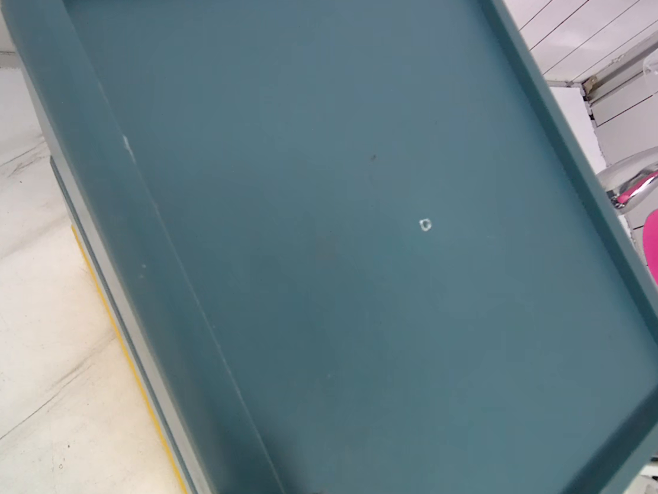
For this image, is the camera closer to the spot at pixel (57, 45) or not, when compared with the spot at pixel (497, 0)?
Yep.
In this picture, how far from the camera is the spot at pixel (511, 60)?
Approx. 0.188 m.
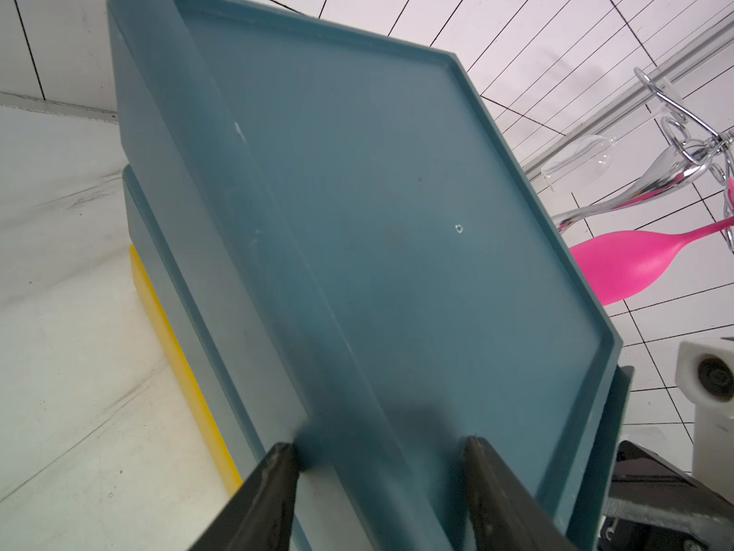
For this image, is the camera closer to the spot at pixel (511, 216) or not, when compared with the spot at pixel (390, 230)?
Nope.
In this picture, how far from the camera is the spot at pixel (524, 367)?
Approx. 0.129 m.
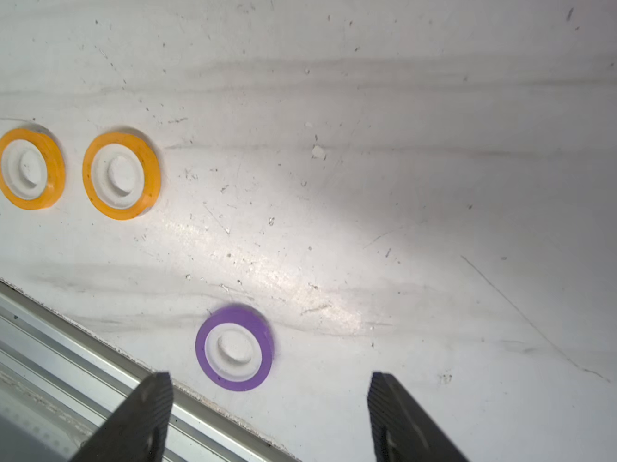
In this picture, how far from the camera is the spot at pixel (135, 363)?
Approx. 0.224 m.
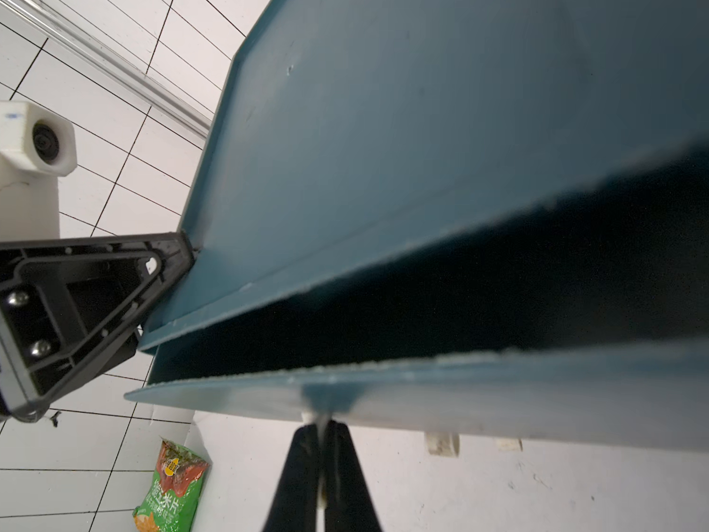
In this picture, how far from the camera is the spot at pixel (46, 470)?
Approx. 0.457 m.
